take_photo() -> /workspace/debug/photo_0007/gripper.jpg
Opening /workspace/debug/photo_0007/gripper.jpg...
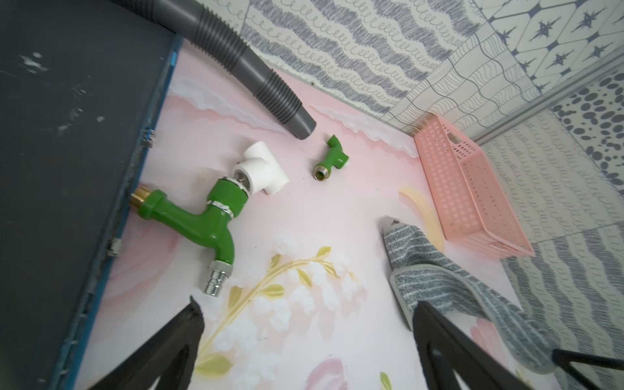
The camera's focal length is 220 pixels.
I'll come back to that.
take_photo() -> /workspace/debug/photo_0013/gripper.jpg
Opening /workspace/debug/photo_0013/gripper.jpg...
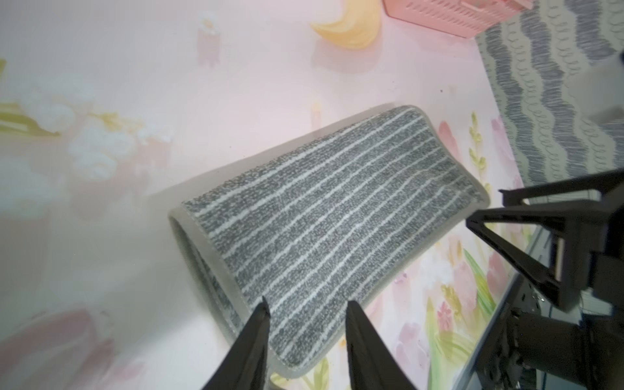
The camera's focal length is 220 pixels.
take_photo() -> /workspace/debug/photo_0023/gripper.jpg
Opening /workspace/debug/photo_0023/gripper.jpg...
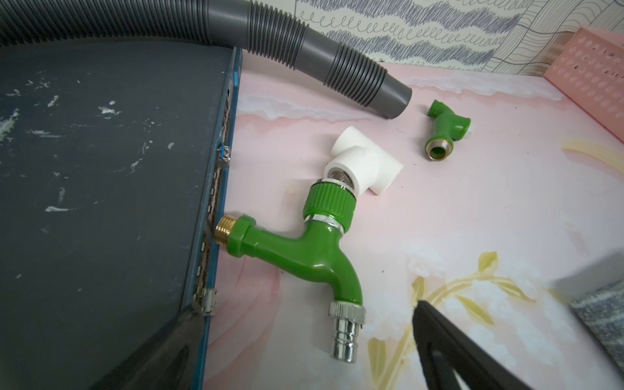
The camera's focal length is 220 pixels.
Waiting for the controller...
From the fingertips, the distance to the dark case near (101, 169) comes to 15.4 cm.
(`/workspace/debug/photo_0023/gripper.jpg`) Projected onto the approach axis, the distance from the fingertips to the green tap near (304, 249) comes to 5.3 cm.
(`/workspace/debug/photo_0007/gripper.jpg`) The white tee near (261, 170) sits 19.4 cm from the gripper's fingertips.
